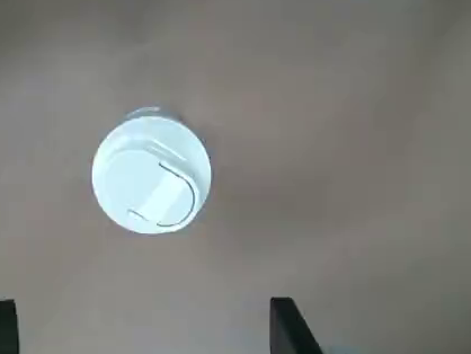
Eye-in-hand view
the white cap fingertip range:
5 centimetres
